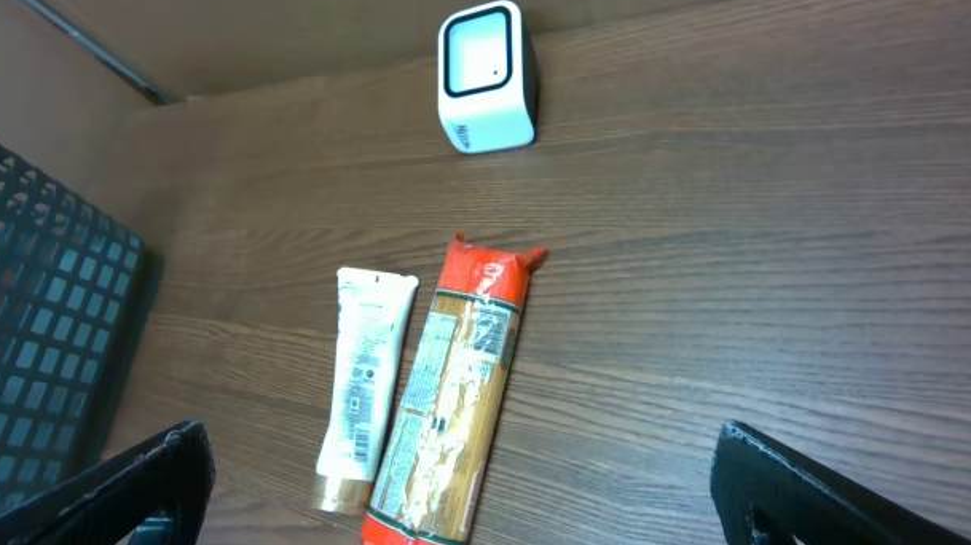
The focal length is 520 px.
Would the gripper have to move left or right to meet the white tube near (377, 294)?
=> left
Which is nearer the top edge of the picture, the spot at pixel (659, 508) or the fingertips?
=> the fingertips
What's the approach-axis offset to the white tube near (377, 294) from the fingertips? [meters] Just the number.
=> 0.340
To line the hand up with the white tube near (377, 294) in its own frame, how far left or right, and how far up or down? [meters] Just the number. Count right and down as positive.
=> -0.077, 0.152
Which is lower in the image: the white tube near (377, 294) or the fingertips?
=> the fingertips
